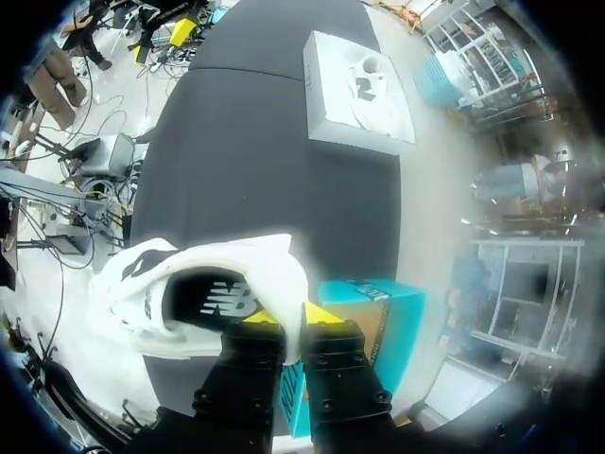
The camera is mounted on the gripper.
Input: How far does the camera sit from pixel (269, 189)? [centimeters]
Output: approximately 43.8 cm
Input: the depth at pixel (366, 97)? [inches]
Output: approximately 16.1 in
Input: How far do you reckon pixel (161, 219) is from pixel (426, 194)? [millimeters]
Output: approximately 762 mm
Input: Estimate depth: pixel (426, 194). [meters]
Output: approximately 0.551 m
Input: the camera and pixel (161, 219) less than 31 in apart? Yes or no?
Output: yes
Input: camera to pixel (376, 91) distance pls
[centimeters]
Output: approximately 42.8 cm
